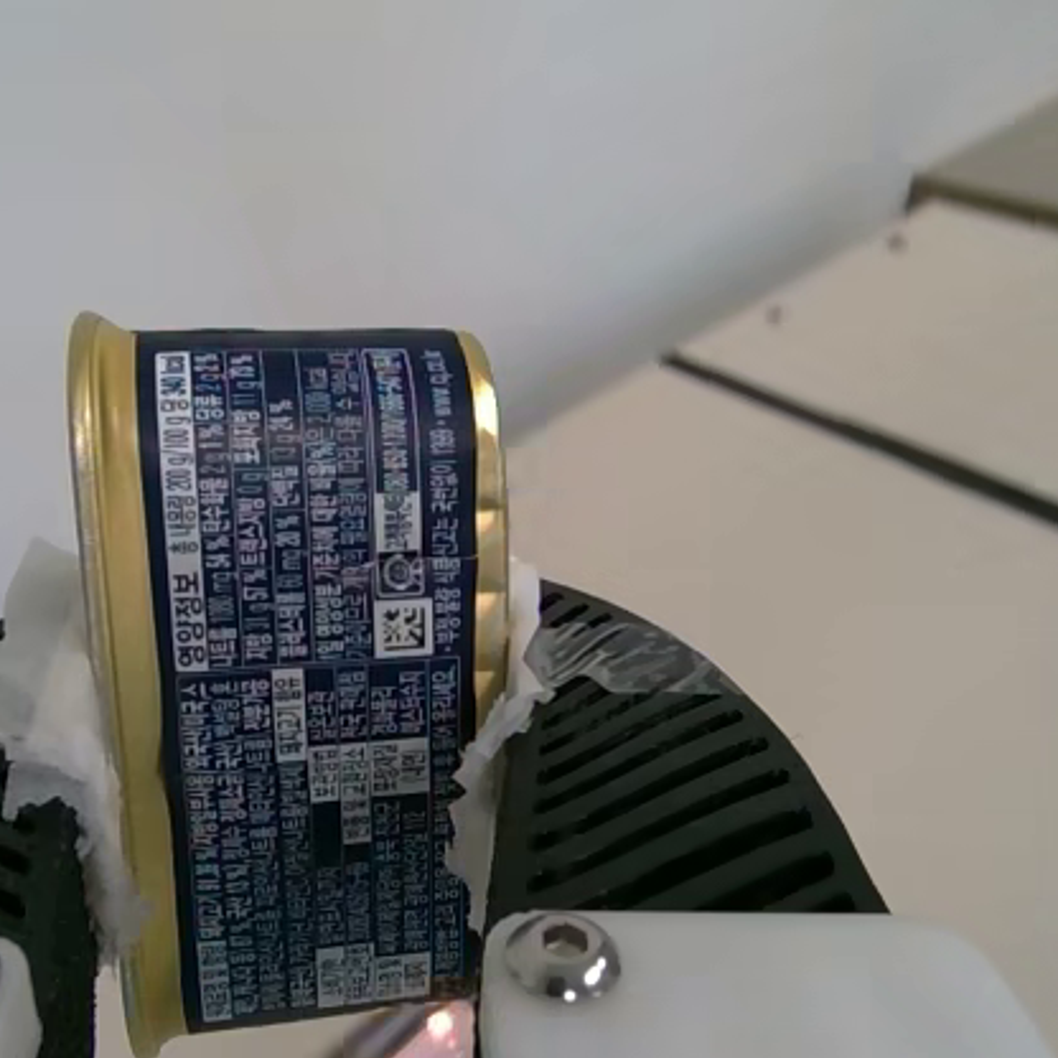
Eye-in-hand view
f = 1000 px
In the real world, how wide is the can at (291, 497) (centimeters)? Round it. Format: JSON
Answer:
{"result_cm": 4}
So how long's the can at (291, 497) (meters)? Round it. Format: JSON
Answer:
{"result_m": 0.08}
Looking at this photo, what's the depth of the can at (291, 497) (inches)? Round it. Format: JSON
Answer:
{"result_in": 4}
